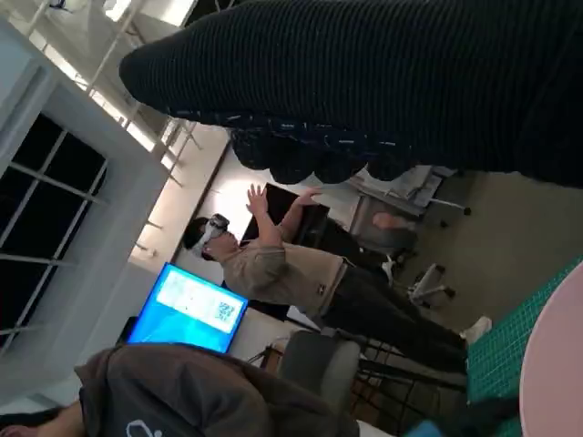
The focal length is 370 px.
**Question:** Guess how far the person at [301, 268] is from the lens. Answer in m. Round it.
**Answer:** Roughly 1.38 m from the viewpoint.

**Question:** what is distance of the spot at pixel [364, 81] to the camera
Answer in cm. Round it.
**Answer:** Around 7 cm.

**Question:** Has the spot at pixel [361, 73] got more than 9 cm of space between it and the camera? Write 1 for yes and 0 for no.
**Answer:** 0

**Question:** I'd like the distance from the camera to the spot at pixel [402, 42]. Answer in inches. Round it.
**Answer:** Depth: 3 in.

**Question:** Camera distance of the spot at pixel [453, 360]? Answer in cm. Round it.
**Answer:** 153 cm, roughly.

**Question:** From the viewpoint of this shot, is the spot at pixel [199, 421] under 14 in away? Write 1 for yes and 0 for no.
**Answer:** 0

